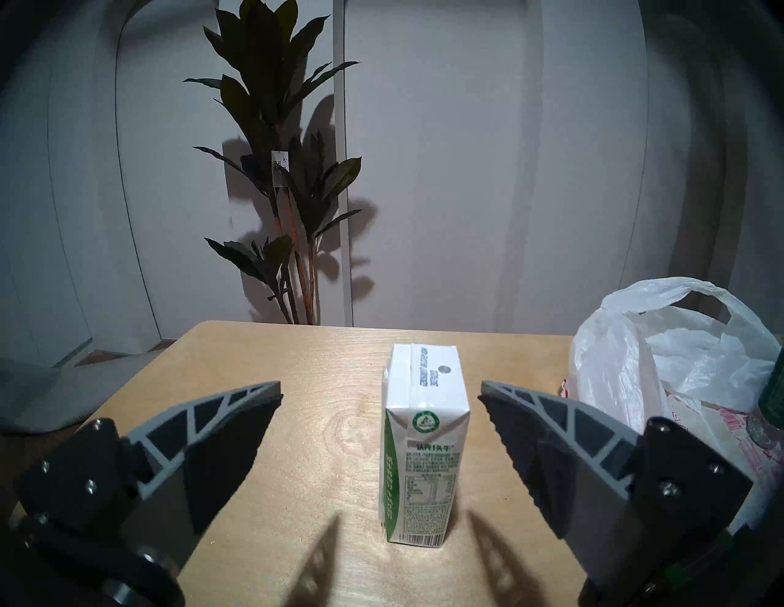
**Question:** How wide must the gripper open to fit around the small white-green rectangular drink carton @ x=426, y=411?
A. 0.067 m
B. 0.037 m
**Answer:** B

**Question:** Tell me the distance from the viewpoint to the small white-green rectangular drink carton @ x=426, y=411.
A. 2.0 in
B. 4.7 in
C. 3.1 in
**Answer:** B

